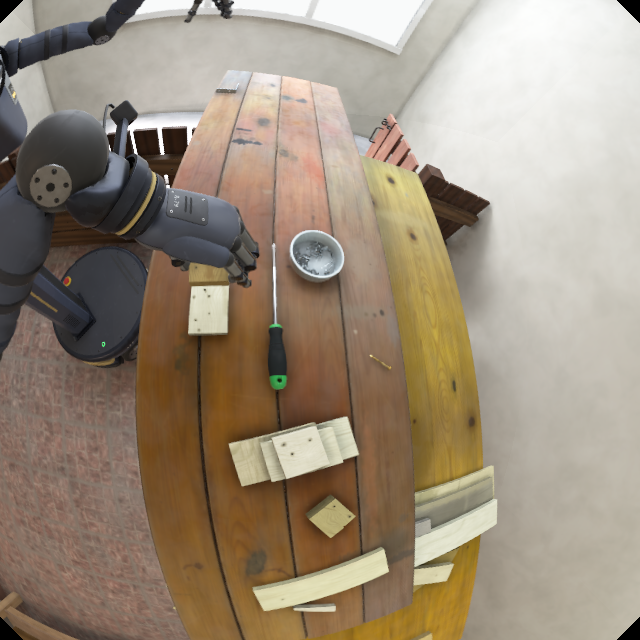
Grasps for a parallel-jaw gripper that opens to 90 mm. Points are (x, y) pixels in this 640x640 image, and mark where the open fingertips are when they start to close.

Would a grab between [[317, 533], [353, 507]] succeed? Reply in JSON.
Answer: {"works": true}

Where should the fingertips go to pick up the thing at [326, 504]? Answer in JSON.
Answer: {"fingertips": [[311, 529], [345, 498]]}

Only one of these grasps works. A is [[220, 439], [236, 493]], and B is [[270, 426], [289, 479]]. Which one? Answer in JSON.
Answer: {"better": "B", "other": "slips"}

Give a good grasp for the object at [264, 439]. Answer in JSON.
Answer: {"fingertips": [[269, 426], [286, 482]]}

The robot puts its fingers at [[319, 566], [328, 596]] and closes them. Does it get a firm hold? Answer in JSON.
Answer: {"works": true}

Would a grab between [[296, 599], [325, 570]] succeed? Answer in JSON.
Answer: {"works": false, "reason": "too_narrow"}

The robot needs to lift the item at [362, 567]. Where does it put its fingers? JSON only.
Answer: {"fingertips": [[318, 564], [327, 598]]}

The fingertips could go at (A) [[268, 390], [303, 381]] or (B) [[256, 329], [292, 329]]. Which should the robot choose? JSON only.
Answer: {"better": "B", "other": "off_balance"}

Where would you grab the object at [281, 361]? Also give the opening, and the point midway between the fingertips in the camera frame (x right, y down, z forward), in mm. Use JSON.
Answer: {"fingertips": [[257, 342], [292, 336]], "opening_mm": 53, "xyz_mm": [-67, 29, 386]}

